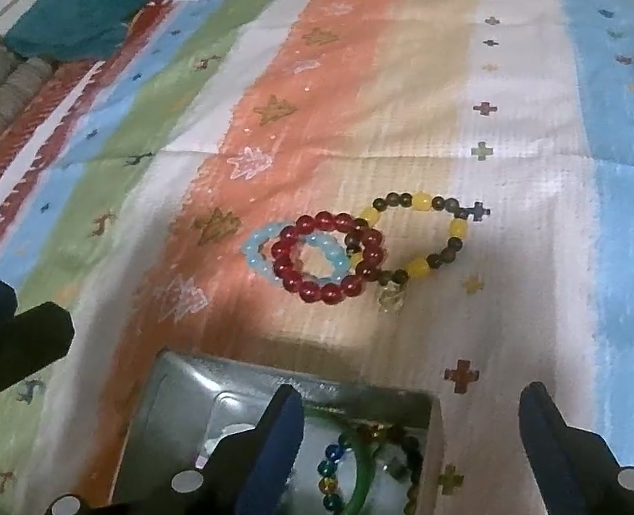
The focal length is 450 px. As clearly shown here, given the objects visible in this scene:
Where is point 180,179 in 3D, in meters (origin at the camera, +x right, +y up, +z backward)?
(-0.123, 0.068, -0.378)

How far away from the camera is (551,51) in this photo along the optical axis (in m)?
0.363

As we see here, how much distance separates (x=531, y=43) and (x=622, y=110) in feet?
0.420

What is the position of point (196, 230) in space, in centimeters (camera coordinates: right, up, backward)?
(-9.4, 2.1, -33.6)

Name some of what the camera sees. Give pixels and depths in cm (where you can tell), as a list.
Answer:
- metal tin [188, 393]: 22.7 cm
- pale blue bead bracelet [255, 246]
- green bangle [359, 491]
- red bead bracelet [304, 285]

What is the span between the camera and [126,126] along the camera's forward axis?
473 mm

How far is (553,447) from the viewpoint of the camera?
0.078 metres

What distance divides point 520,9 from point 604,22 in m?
0.101

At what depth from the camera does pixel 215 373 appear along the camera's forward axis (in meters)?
0.219

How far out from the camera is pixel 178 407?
0.220 metres

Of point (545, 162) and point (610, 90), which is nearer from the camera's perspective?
point (545, 162)

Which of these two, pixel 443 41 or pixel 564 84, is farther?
pixel 443 41

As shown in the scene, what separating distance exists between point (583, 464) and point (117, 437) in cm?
26.8

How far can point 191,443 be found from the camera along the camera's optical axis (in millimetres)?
227

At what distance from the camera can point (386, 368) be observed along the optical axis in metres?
0.243

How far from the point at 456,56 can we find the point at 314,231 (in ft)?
0.770

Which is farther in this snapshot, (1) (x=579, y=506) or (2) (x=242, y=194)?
(2) (x=242, y=194)

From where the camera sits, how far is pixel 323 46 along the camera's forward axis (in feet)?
1.467
